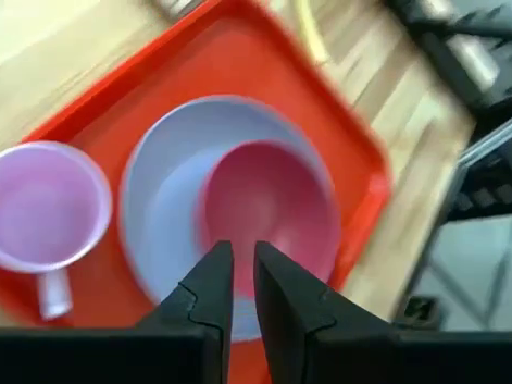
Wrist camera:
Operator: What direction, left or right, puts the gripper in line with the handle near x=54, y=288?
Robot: Hmm, left.
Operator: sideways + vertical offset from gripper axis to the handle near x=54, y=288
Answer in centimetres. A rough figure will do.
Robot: You'd move 13 centimetres to the left and 9 centimetres down.
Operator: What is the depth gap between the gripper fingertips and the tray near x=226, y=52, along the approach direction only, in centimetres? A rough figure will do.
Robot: It's 38 centimetres.
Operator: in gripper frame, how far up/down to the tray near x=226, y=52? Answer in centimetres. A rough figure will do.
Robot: The up/down offset of the tray near x=226, y=52 from the tool axis, in the end effector's frame, is 8 centimetres up.
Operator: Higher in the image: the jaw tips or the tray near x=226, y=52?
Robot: In the image, the tray near x=226, y=52 appears higher than the jaw tips.
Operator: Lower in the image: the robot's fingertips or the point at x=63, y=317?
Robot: The point at x=63, y=317 is lower in the image.
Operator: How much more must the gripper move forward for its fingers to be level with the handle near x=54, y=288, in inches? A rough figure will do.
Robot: Around 5 inches to go.
